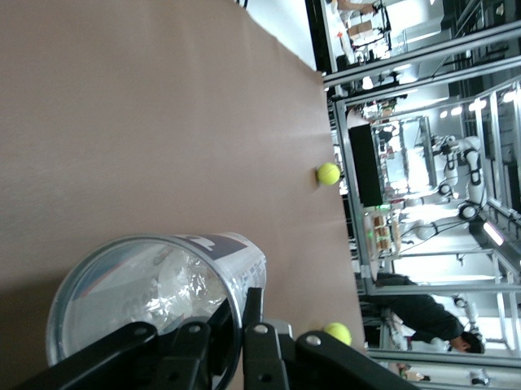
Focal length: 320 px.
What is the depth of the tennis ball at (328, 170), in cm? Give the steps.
Real size ≈ 6.6 cm
Edge pixels: (328, 162), (328, 184)
Size in pixels = 184 - 162 = 22 px
Depth = focal length × real size / size in pixels = 320 × 6.6 / 22 = 96.0 cm
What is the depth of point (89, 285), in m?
0.158
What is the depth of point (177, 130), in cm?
35.9
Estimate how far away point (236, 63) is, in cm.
53.1
